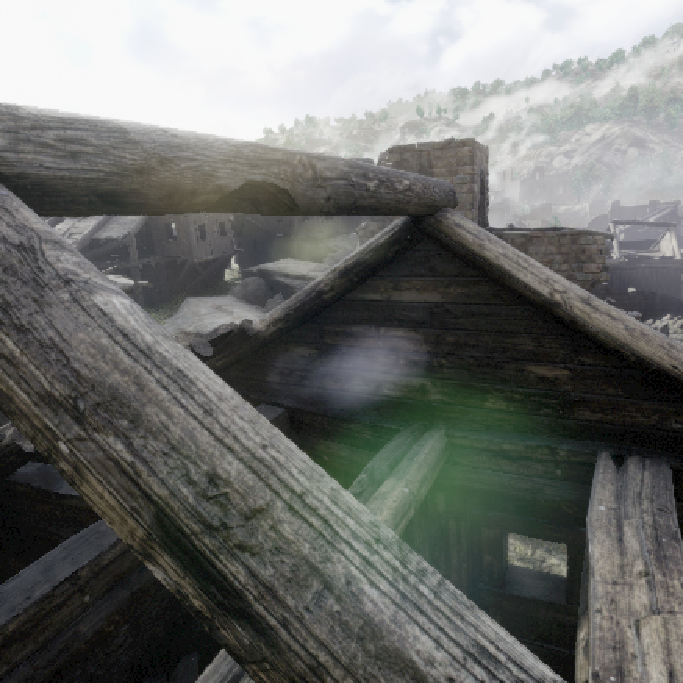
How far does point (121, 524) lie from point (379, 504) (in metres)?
3.64

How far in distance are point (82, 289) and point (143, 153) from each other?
1093 millimetres

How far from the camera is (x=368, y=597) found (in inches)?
42.4

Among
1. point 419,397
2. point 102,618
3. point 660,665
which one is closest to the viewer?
point 660,665

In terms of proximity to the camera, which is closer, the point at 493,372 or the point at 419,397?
the point at 493,372

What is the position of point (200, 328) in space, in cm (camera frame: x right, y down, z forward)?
(-603, -59, 2139)

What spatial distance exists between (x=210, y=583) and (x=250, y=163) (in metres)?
2.28

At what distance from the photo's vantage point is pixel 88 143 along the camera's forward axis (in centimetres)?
197

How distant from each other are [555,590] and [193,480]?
6.56 meters

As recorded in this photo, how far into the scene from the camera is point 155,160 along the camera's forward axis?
2.24 m

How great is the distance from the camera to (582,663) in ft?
11.6

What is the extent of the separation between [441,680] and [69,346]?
111cm

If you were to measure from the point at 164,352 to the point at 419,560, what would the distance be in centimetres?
82

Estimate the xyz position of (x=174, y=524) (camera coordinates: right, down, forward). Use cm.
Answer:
(-37, 40, 113)

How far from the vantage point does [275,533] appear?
43.7 inches

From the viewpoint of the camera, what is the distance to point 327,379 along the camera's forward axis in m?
6.63

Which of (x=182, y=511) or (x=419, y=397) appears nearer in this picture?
(x=182, y=511)

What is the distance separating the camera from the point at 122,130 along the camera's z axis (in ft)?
7.02

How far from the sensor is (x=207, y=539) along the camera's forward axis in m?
1.11

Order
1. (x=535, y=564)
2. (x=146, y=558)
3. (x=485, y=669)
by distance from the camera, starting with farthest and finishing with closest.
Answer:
(x=535, y=564) > (x=146, y=558) > (x=485, y=669)

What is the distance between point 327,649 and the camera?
3.40 feet

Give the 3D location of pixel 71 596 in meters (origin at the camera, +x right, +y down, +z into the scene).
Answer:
(-2.13, 1.98, 4.10)

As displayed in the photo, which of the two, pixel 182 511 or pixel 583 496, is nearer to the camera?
pixel 182 511
